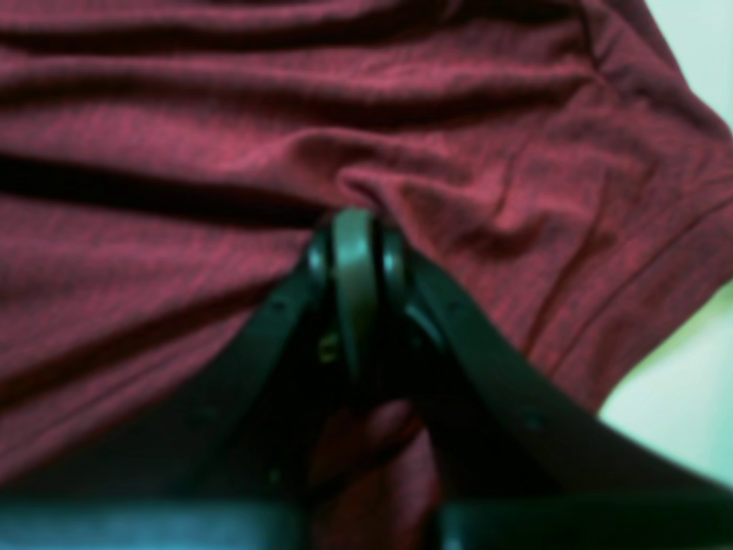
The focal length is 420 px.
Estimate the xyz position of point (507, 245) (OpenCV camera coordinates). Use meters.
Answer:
(0.039, -0.008, 0.116)

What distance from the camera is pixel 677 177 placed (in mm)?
128

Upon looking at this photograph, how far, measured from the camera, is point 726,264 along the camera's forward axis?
0.394 ft

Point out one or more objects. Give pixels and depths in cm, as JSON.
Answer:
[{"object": "hemmed sleeve", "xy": [706, 229], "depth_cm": 12.2}]

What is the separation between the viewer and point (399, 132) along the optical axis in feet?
0.397

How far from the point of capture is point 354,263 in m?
0.090

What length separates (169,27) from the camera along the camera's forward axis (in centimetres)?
12.0

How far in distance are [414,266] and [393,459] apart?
47 mm

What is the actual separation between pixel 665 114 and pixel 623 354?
7.9 cm

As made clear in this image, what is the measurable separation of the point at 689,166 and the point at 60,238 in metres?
0.180

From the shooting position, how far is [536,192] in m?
0.122

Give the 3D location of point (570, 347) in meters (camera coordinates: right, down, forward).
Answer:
(0.056, 0.020, 0.114)

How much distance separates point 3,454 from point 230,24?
0.124 meters

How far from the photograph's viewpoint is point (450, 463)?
7.7 cm

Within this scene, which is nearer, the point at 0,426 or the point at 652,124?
the point at 0,426

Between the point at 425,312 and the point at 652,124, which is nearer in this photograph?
the point at 425,312

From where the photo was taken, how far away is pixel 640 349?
0.377ft
